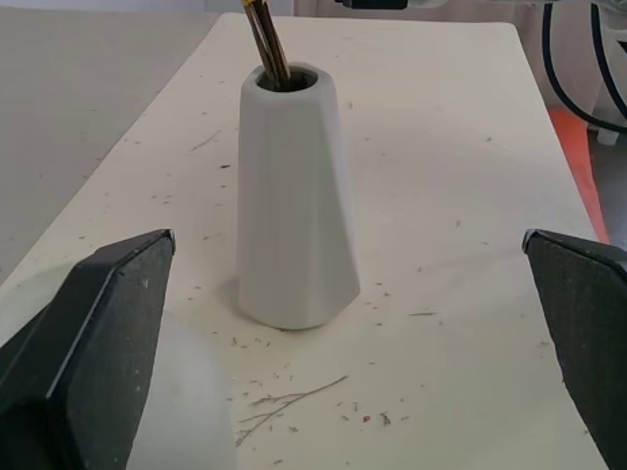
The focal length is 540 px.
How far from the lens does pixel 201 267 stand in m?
0.353

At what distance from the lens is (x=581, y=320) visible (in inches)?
3.39

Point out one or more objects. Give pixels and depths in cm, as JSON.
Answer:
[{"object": "faceted vase", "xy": [297, 209], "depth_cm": 26.2}]

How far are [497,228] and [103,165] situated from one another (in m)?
0.322

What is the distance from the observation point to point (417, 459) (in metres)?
0.256

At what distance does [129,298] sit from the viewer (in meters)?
0.079

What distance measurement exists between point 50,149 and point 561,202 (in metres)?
0.433

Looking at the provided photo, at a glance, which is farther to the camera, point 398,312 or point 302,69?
point 398,312

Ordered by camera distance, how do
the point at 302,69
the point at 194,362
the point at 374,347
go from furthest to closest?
the point at 374,347
the point at 302,69
the point at 194,362

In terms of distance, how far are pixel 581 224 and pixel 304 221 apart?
22.8 centimetres

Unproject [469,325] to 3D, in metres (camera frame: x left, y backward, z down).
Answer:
(-0.091, -0.316, 0.053)

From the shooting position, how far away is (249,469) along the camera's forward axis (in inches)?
10.00

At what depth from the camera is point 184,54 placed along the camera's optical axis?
63.0cm

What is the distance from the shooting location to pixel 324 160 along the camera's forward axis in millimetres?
254

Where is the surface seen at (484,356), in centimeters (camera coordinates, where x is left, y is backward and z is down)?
(-9.4, -30.0, 6.7)

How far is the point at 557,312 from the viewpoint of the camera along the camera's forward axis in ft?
0.311

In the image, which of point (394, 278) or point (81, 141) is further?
point (81, 141)
